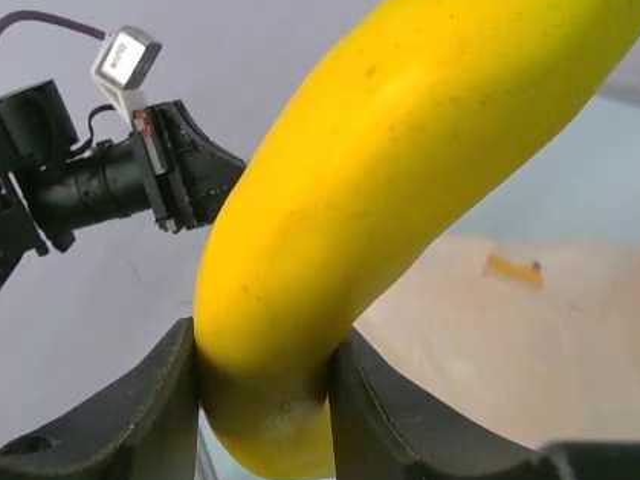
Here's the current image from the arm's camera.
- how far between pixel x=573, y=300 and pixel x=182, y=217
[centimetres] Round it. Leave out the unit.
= 41
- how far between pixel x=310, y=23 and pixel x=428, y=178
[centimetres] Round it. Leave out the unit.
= 71
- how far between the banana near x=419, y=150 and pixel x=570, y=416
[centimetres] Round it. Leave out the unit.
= 54
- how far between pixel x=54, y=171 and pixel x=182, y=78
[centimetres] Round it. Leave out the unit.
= 30
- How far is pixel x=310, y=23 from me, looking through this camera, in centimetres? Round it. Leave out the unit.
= 75
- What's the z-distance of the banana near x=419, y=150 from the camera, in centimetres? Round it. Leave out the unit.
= 9
